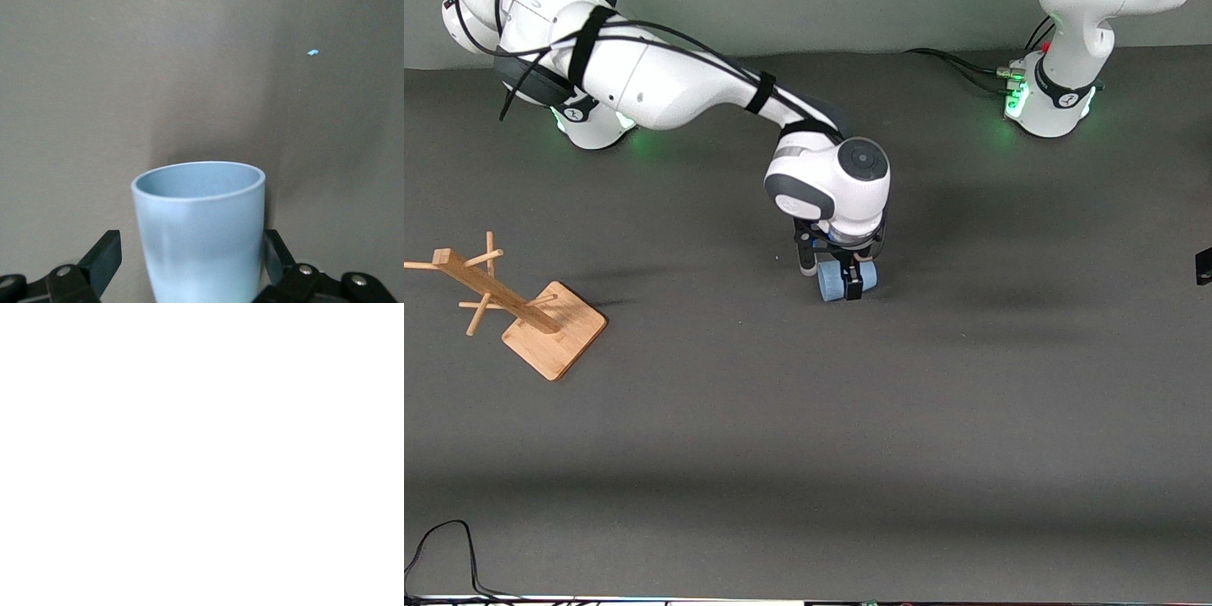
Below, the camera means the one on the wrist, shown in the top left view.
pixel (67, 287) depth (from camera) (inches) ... 3.7
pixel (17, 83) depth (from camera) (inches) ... 7.5
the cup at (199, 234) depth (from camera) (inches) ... 4.8
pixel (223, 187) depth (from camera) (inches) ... 7.0
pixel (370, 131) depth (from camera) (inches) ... 7.1
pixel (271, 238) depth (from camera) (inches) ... 5.3
